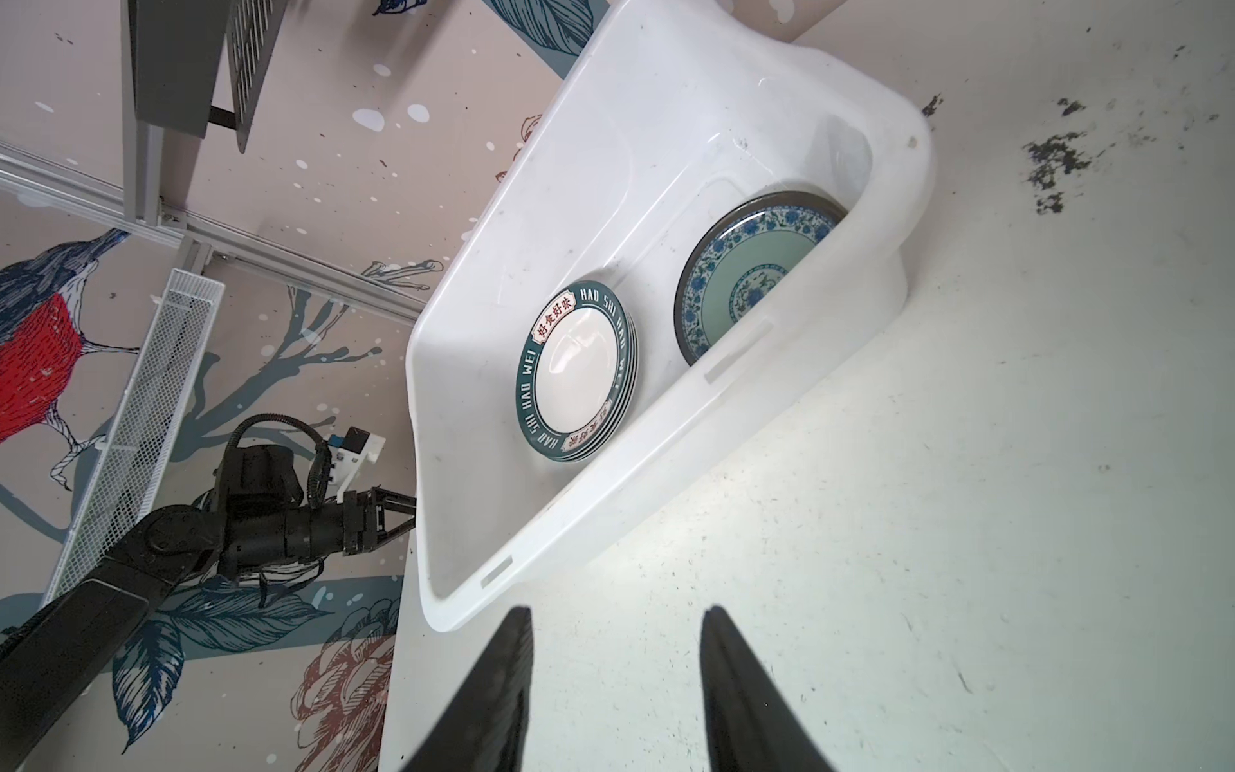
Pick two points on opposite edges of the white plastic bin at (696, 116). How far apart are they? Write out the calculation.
Actual span ≈ 36.9 cm
Edges: (471, 615), (821, 52)
Span in pixels = √((821 − 471)² + (615 − 52)²) = 663 px
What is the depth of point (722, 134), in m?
0.418
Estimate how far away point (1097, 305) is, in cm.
22.6
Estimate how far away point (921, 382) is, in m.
0.272
